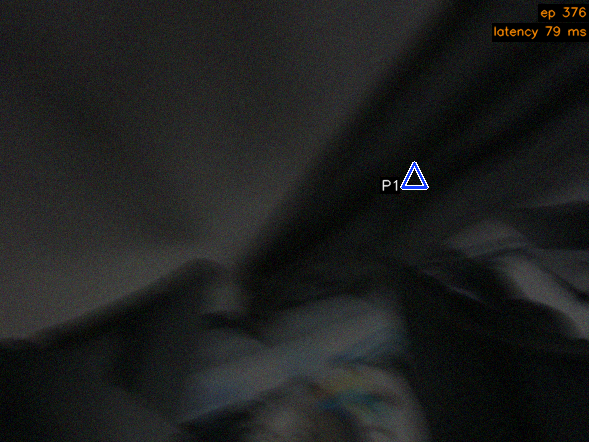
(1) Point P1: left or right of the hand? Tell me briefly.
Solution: Right, as far as I can tell.
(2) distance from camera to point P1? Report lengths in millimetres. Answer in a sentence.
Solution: I'd say 151 millimeters.
